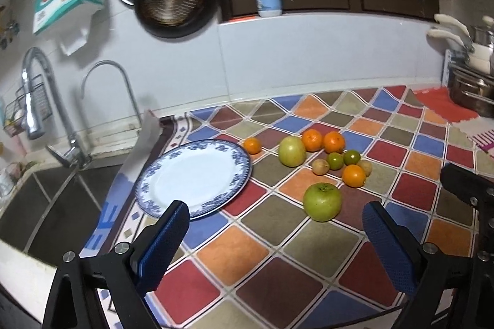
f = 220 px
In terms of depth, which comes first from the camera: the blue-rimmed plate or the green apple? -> Should be the green apple.
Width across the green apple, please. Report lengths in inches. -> That'd be about 2.0 inches.
